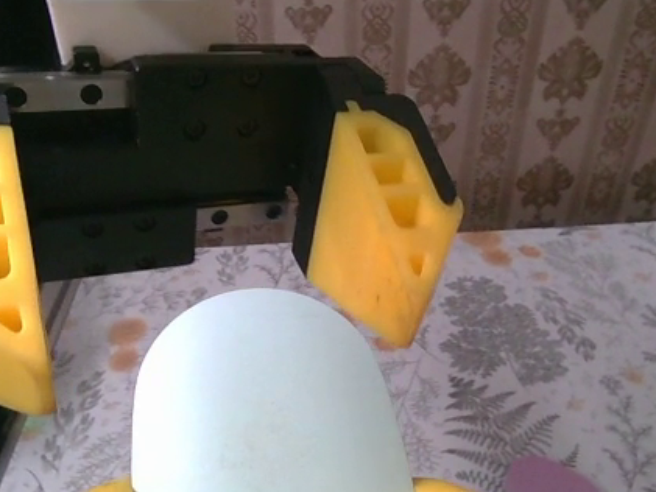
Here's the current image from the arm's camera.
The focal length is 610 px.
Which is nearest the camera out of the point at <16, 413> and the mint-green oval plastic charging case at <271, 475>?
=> The mint-green oval plastic charging case at <271, 475>
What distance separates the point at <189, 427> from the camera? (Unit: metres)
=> ~0.084 m
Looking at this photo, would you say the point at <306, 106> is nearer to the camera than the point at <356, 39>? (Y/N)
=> Y
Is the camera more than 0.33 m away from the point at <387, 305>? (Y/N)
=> N
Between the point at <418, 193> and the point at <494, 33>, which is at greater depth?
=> The point at <494, 33>
